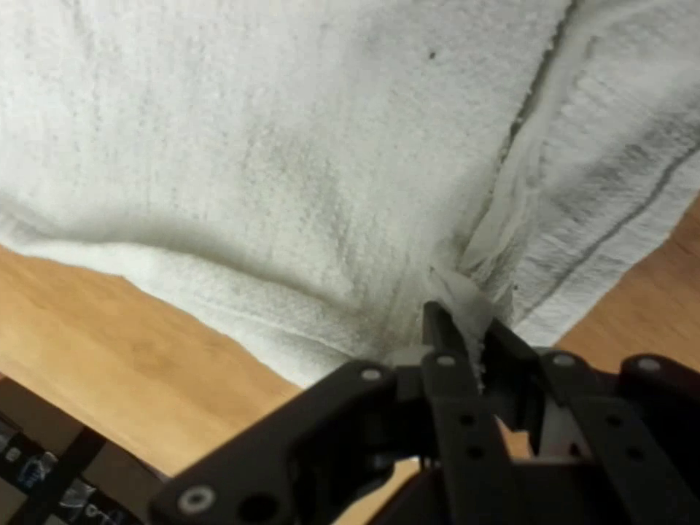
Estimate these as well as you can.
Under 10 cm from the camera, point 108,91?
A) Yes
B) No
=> B
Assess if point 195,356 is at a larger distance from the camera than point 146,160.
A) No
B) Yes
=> B
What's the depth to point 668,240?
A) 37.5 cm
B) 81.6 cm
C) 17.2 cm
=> C
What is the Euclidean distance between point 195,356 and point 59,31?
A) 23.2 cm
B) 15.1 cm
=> B
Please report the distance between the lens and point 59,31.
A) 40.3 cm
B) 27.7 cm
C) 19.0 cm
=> C
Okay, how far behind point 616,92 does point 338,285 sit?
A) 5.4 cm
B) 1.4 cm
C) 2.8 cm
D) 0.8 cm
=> A
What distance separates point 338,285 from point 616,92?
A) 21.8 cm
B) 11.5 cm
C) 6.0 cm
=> B
